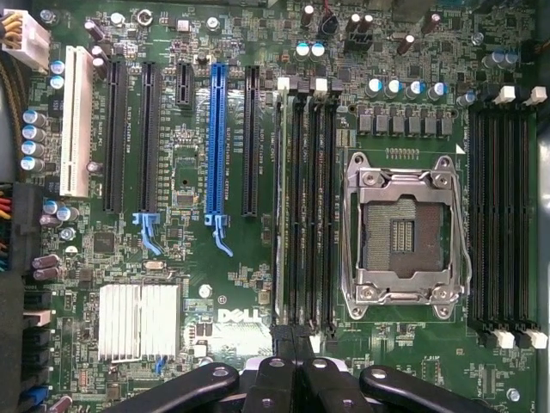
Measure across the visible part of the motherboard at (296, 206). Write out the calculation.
Real size ~ 30.5 cm
Opposite edges: (44, 206), (535, 206)
Size in pixels = 535 - 44 = 491 px
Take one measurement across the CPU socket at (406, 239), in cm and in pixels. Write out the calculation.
Real size ~ 8.3 cm
Opposite edges: (406, 169), (406, 304)
Size in pixels = 304 - 169 = 135 px
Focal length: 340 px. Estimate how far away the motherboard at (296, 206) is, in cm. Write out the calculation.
Depth = focal length * real size / size in pixels = 340 * 30.5 / 491 = 21.1 cm
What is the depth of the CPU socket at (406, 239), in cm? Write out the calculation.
Depth = focal length * real size / size in pixels = 340 * 8.3 / 135 = 20.9 cm
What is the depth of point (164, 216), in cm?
20.6
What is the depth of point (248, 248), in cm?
20.8
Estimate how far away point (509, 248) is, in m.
0.213
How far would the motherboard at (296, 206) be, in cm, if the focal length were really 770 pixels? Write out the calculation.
Depth = focal length * real size / size in pixels = 770 * 30.5 / 491 = 47.8 cm
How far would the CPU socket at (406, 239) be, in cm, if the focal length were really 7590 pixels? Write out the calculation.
Depth = focal length * real size / size in pixels = 7590 * 8.3 / 135 = 466.6 cm
